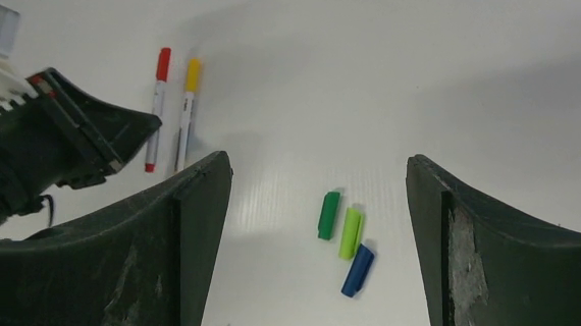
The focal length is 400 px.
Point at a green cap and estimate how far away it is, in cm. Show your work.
Position in the image: (331, 200)
Edges: (323, 238), (334, 191)
Size in pixels = sqrt((334 - 323)**2 + (238 - 191)**2) = 48 px
Actual size ~ 4.0 cm
Depth = focal length * actual size / size in pixels = 400 * 4.0 / 48 = 33.3 cm
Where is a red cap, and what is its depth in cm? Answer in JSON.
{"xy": [164, 57], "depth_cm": 45.5}
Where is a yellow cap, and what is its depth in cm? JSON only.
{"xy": [194, 65], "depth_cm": 45.6}
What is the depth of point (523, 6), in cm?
37.8
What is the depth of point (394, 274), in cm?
32.0
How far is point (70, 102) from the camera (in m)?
0.311
